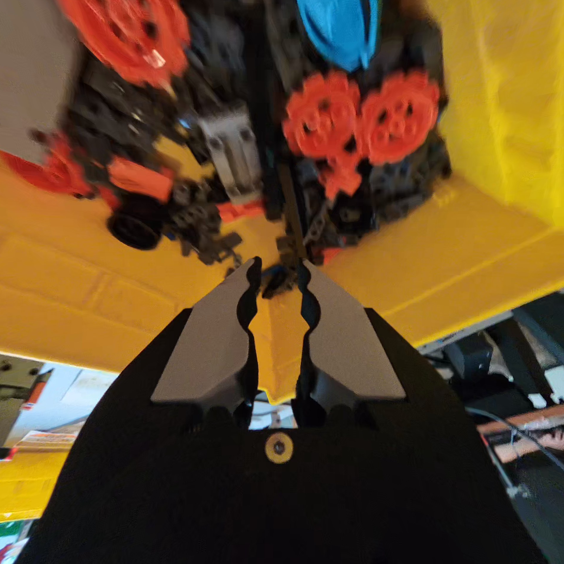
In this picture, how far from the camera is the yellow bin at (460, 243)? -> 14.6 centimetres
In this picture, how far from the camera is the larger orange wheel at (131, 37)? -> 9.0 centimetres
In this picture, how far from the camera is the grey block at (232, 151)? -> 13.0 centimetres
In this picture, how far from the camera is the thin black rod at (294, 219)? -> 15.5 centimetres
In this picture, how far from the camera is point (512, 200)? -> 13.4 centimetres
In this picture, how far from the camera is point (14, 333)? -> 10.1 centimetres
